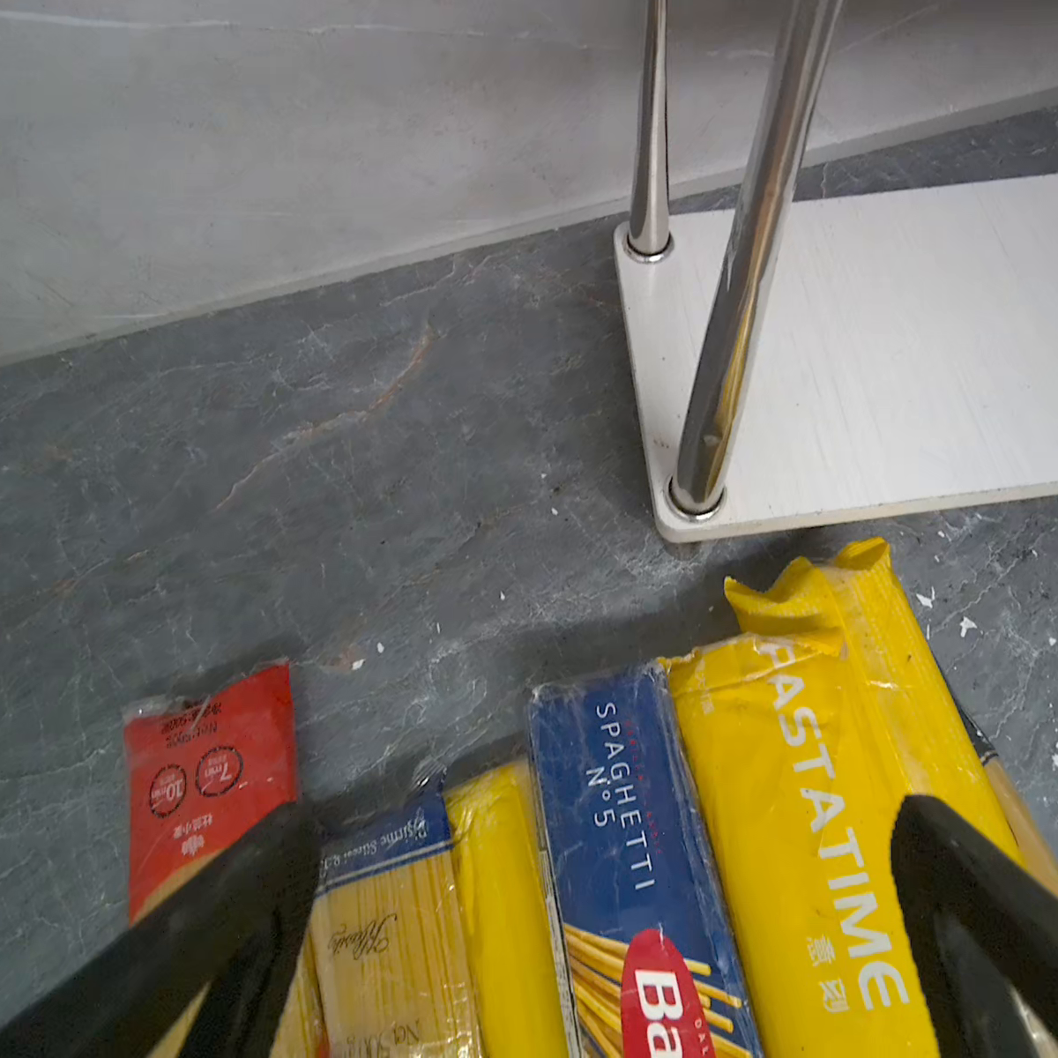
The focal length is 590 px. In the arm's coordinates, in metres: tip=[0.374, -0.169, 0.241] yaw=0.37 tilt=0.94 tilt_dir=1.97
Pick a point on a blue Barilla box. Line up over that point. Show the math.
Blue Barilla box: at (622, 824)
Spot straight below the gripper: (618, 834)
Offset right in the picture ~ 0.001 m
Offset up in the picture ~ 0.004 m
Picture right, in the arm's axes = (cos(yaw), sin(yaw)) = (cos(0.37), sin(0.37)) = (0.932, 0.362)
Picture up, in the arm's axes = (-sin(yaw), cos(yaw)) = (-0.362, 0.932)
Move = offset right * picture right + offset up * picture up = 0.001 * (0.932, 0.362) + 0.004 * (-0.362, 0.932) = (-0.001, 0.004) m
Goal = tip + move = (0.374, -0.169) + (-0.001, 0.004) = (0.373, -0.165) m
Length of the move = sqrt((-0.001)**2 + 0.004**2) = 0.004 m
Lined up before moving (within 0.02 m)? 0.004 < 0.02, so yes
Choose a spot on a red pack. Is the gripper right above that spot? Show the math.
Red pack: at (210, 780)
Spot straight below the gripper: (618, 834)
Offset right in the picture ~ -0.191 m
Offset up in the picture ~ 0.022 m
Picture right, in the arm's axes = (cos(yaw), sin(yaw)) = (cos(0.37), sin(0.37)) = (0.932, 0.362)
Picture up, in the arm's axes = (-sin(yaw), cos(yaw)) = (-0.362, 0.932)
Move = offset right * picture right + offset up * picture up = -0.191 * (0.932, 0.362) + 0.022 * (-0.362, 0.932) = (-0.186, -0.049) m
Goal = tip + move = (0.374, -0.169) + (-0.186, -0.049) = (0.188, -0.218) m
Length of the move = sqrt((-0.186)**2 + (-0.049)**2) = 0.192 m
Lined up (within 0.02 m)? 0.192 >= 0.02, so no
